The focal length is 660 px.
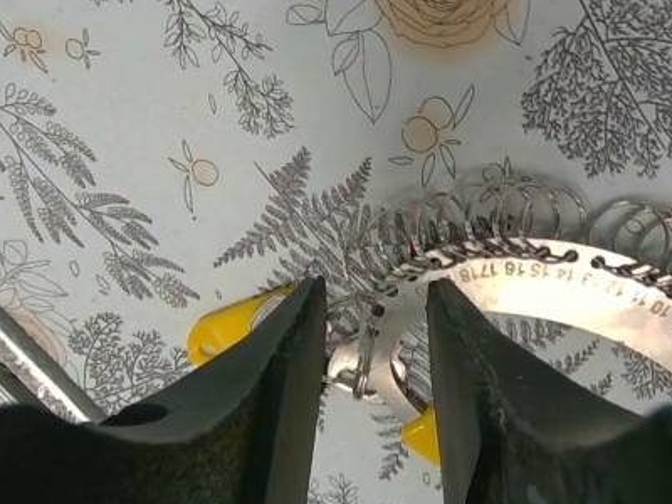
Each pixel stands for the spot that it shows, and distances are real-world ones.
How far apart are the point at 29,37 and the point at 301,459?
0.160 meters

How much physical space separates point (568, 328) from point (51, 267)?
170mm

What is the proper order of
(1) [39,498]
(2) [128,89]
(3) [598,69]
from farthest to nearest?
(2) [128,89] > (3) [598,69] > (1) [39,498]

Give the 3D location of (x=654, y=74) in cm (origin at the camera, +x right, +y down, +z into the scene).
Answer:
(8.8, -4.9, 17.3)

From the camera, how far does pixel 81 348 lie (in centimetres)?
23.5

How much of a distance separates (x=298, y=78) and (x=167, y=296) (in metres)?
0.085

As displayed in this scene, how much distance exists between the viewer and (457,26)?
0.176 m

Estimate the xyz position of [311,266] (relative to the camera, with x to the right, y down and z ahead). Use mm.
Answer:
(-7, 4, 210)

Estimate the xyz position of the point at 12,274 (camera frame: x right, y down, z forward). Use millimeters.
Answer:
(-108, 7, 228)

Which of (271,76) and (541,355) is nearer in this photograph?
(271,76)

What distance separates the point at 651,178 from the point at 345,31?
98 mm

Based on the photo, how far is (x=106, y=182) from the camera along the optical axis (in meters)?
0.210

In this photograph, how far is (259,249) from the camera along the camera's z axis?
8.29 inches

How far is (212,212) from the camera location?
208mm

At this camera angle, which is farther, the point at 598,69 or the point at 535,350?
the point at 535,350

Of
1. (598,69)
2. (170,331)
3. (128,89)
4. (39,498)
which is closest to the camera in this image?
(39,498)

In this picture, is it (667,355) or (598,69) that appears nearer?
(598,69)

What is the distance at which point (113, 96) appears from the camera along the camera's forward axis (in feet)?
0.653

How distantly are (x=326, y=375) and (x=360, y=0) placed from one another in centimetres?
11.9

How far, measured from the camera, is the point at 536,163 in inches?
7.37

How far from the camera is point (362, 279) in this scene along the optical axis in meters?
0.209

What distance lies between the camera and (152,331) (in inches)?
8.97

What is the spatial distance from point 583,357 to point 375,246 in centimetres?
7.6
